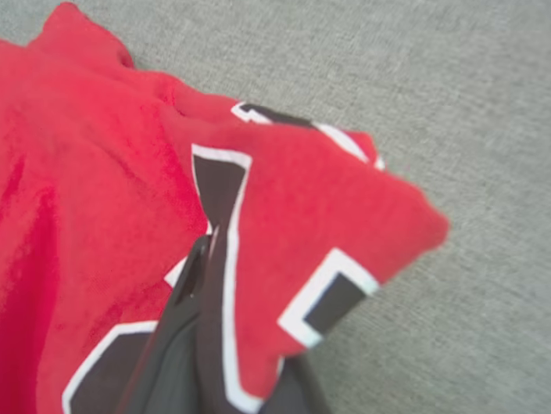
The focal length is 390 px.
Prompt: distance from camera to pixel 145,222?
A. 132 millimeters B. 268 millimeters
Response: A. 132 millimeters

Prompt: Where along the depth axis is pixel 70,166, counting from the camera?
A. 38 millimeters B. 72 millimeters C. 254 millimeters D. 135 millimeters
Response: D. 135 millimeters

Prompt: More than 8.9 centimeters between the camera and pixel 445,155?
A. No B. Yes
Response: B. Yes

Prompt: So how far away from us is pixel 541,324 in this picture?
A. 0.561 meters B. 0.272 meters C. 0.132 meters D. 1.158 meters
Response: C. 0.132 meters

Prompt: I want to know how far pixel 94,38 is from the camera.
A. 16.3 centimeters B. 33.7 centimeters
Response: A. 16.3 centimeters

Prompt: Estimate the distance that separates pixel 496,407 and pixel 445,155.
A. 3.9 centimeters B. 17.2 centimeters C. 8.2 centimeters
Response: C. 8.2 centimeters

